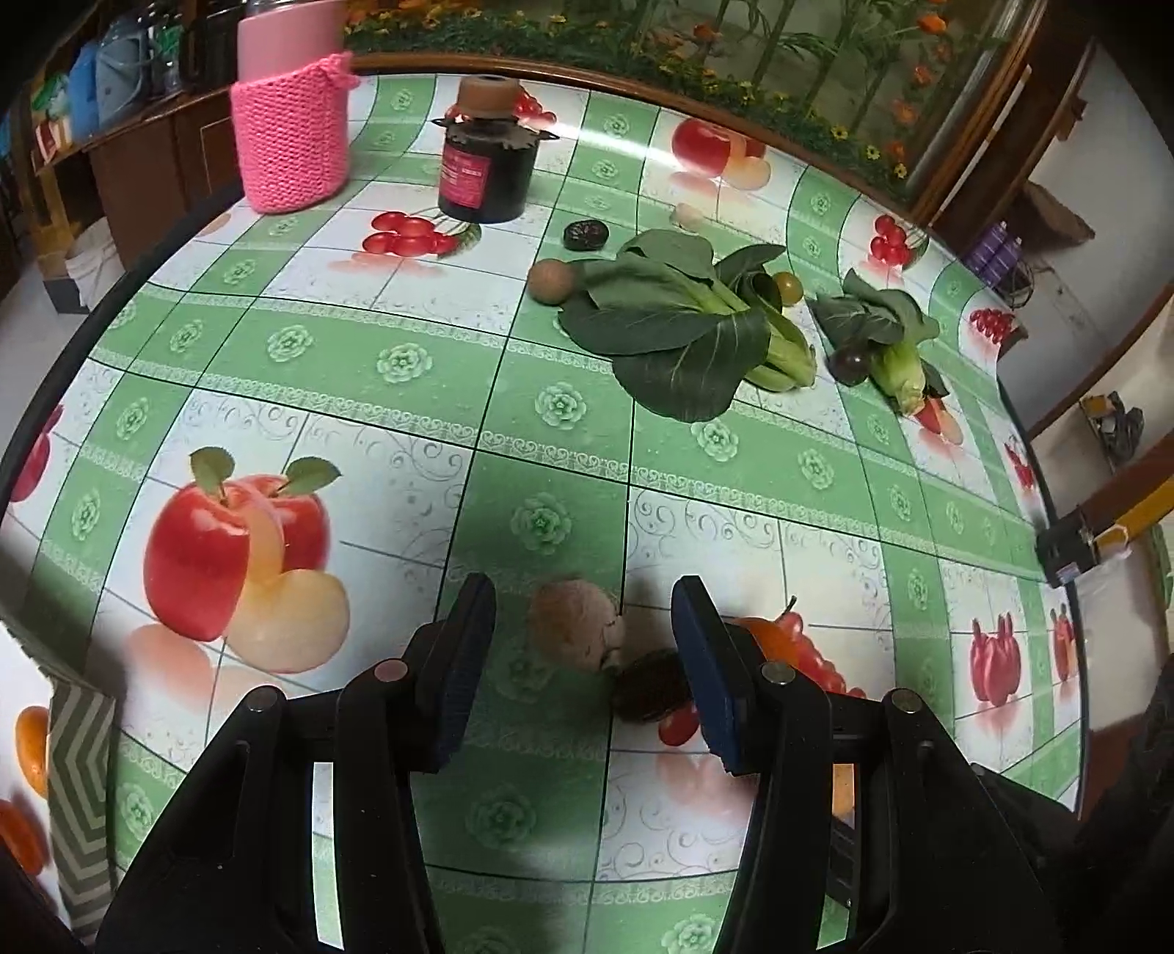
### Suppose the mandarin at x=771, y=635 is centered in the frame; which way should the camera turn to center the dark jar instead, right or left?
Left.

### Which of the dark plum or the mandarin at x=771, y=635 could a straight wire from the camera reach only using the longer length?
The dark plum.

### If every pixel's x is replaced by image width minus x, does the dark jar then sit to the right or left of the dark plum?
Right.

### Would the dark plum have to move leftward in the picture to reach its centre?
Yes.

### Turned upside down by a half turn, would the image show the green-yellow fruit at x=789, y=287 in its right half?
No.

